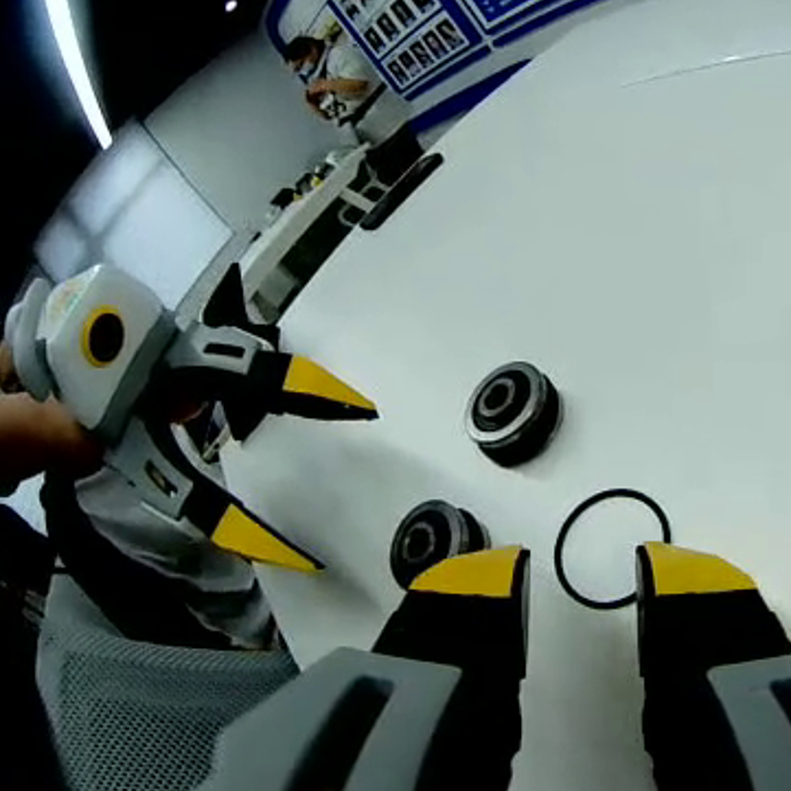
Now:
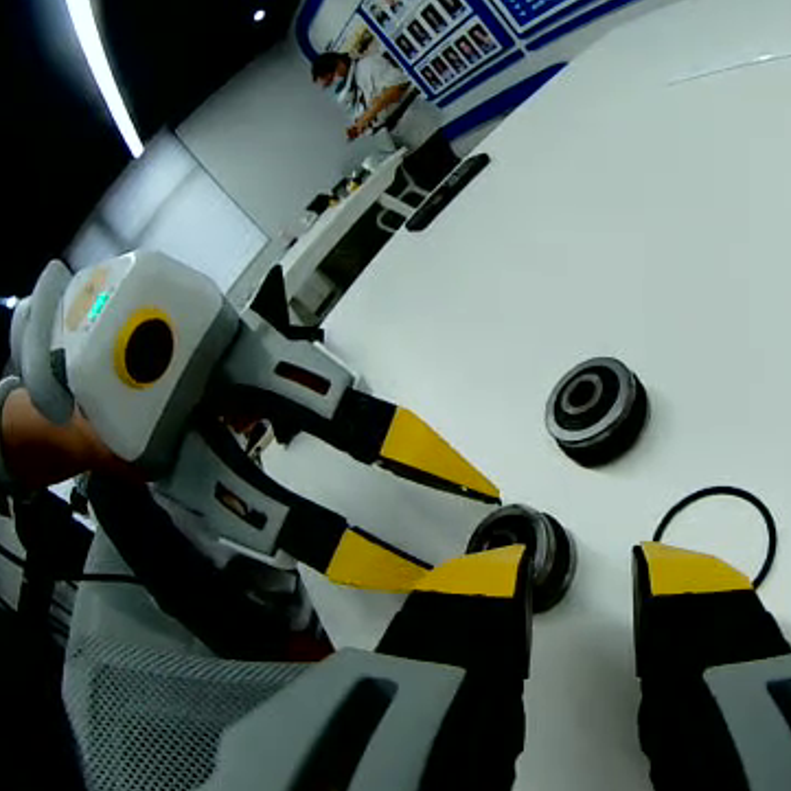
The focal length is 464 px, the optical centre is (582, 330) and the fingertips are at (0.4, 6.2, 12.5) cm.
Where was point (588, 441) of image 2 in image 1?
[500, 442]
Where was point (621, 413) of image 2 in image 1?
[531, 415]
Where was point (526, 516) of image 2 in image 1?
[443, 511]
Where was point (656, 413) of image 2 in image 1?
[568, 415]
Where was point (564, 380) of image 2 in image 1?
[483, 383]
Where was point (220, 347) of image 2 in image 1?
[162, 343]
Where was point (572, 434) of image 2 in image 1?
[487, 435]
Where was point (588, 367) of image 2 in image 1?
[504, 371]
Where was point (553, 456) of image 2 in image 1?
[471, 455]
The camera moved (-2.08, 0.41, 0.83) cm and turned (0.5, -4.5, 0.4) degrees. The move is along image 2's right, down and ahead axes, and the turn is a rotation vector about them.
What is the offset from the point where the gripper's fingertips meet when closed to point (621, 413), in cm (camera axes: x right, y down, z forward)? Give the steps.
Same point in image 1: (531, 415)
Lens distortion: small
Corrected for the turn = (531, 415) rotated by (-0.5, 4.5, -0.4) degrees = (568, 419)
Disparity in x = 568 - 621 = -53 px
Pixels from centre = 568 - 582 = -14 px
Depth = (focal length · move right - pixels from centre · move ahead) / disparity = (464 · (-2.08) - (-14) · 0.83) / (-53) = (-965.12 - (-11.62)) / (-53) = -953.5 / (-53) = 18.0 cm
Right of the camera = (x - centre x) · depth / focal length = (621 - 582) · 18.0 / 464 = 1.5 cm
Down from the camera = (y - centre y) · depth / focal length = (413 - 330) · 18.0 / 464 = 3.2 cm
Offset = (right, down, depth) - fingertips = (1.5, 3.2, 18.0) - (0.4, 6.2, 12.5) = (1.1, -3.0, 5.5) cm
Between the fingers? no
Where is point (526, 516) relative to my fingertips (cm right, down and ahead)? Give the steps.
Same point in image 1: (443, 511)
Lens distortion: too large to triangulate
Depth by eye ≈ 16.2 cm
Right of the camera ≈ -2.1 cm
Down from the camera ≈ 6.9 cm
Offset = (right, down, depth) - fingertips = (-2.1, 6.9, 16.2) - (0.4, 6.2, 12.5) = (-2.5, 0.7, 3.7) cm
Between the fingers? no
